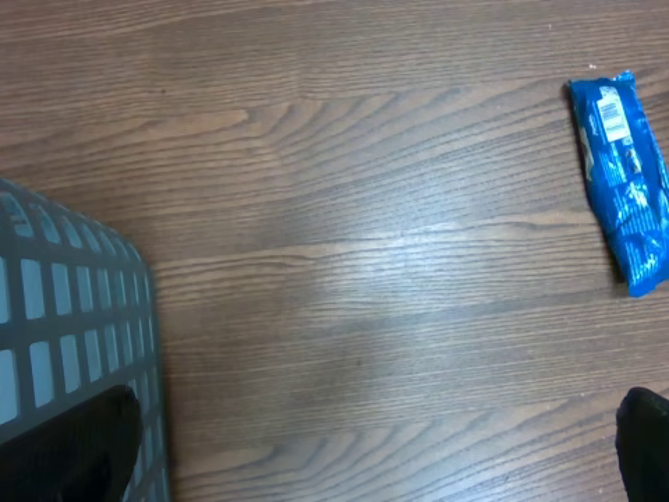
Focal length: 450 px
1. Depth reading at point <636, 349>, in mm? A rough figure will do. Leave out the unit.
377
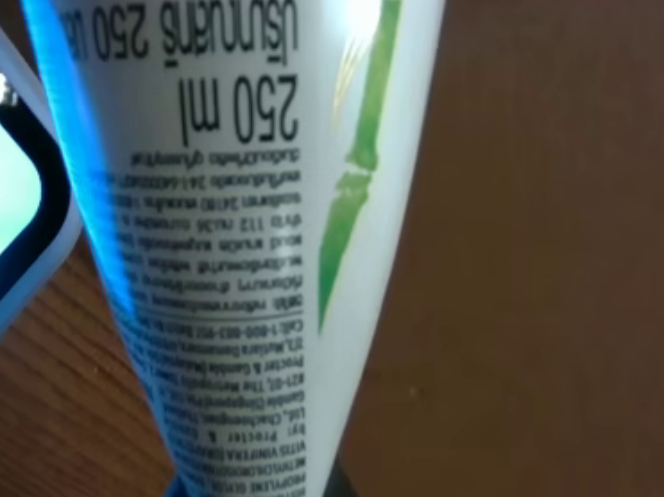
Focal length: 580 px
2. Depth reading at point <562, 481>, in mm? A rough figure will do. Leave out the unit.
350
